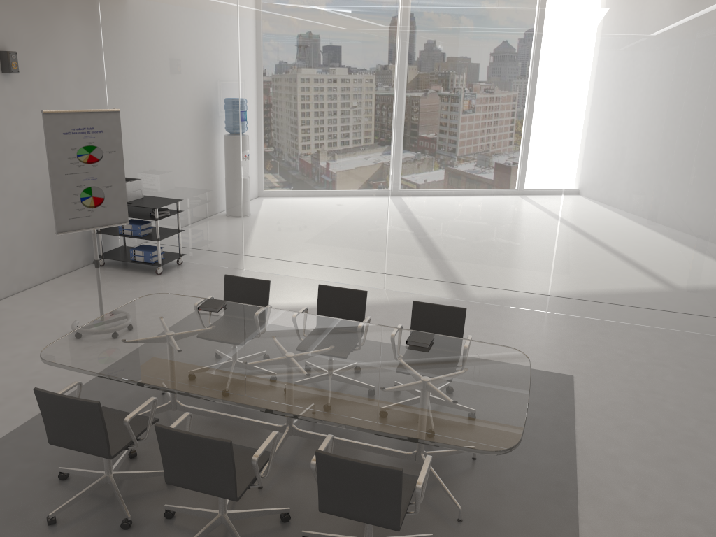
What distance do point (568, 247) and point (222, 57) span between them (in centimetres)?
448

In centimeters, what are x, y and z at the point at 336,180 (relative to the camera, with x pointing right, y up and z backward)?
(-25, 102, -724)

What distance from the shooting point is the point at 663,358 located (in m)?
5.89

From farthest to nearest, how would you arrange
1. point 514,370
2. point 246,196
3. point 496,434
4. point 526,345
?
point 246,196
point 526,345
point 514,370
point 496,434

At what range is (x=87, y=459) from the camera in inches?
161

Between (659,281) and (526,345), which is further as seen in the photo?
(659,281)

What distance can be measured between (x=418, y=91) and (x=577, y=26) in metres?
1.68

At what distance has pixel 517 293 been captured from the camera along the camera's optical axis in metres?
6.96

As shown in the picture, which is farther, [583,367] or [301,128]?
[301,128]

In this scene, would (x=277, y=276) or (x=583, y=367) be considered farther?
(x=277, y=276)

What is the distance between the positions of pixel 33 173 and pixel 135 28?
213cm

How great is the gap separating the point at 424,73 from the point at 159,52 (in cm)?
325

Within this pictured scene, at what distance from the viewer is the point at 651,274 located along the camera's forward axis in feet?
21.2

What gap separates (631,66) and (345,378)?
4384 mm

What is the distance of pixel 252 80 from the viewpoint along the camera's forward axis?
23.6 feet

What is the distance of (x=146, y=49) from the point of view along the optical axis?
24.6ft

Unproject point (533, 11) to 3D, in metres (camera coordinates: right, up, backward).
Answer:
(1.73, 2.53, -6.11)

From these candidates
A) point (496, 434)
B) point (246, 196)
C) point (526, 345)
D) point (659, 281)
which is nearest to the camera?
point (496, 434)

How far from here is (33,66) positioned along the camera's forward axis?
22.1ft

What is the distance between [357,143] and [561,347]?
312cm

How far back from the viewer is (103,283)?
7293 millimetres

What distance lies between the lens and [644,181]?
6.24 metres

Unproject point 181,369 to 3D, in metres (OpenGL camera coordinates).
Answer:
(-1.08, -0.62, -3.80)
